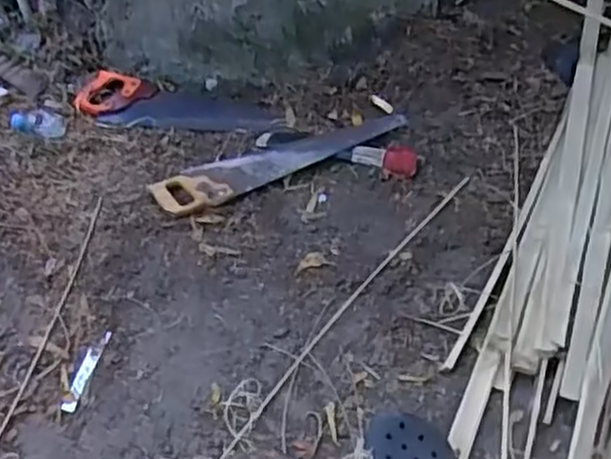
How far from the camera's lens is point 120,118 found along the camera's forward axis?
5.309 ft

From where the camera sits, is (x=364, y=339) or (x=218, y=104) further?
(x=218, y=104)

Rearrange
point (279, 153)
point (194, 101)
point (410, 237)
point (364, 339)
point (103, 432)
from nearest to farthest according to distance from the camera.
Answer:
point (103, 432), point (364, 339), point (410, 237), point (279, 153), point (194, 101)

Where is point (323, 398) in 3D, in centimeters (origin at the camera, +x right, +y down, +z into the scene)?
(2.8, 25.4, 110.4)

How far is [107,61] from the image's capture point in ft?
5.751

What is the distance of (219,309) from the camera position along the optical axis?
1247 mm

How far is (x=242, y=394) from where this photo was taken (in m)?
1.107

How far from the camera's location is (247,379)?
1.134 m

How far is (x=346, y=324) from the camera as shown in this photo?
1.211 meters

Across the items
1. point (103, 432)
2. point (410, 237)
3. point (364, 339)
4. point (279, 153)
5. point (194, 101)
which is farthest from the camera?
point (194, 101)

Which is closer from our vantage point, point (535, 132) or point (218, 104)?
point (535, 132)

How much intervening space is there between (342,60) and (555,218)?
629 millimetres

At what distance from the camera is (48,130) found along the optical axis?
61.74 inches

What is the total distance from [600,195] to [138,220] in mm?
840

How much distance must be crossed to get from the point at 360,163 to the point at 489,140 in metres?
0.260

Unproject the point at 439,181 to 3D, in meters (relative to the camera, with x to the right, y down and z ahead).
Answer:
(0.258, -0.093, 1.425)

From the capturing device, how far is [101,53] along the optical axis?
1.741 m

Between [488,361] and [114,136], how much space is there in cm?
91.2

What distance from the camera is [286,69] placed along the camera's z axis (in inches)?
66.52

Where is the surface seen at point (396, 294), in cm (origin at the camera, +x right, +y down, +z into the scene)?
(15.4, 11.0, 124.4)

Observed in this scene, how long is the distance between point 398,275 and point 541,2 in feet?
2.646

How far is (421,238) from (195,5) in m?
0.726

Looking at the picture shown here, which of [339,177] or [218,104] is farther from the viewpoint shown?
[218,104]
